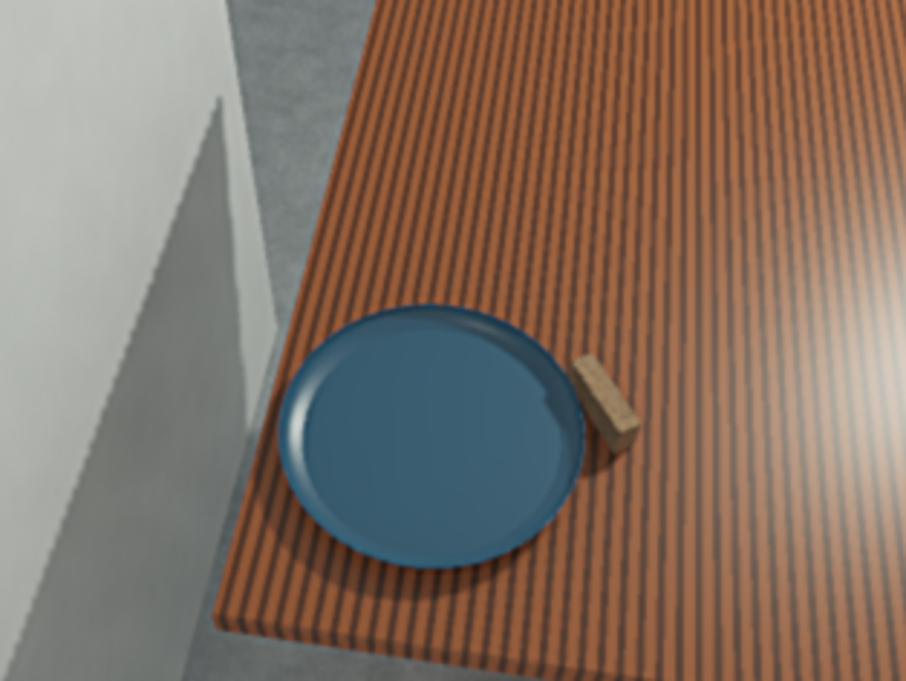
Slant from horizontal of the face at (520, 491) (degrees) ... 0
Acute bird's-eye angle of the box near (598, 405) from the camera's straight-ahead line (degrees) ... 29
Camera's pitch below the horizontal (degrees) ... 54
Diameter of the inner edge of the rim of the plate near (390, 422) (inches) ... 9.3
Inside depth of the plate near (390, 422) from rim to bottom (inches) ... 0.6
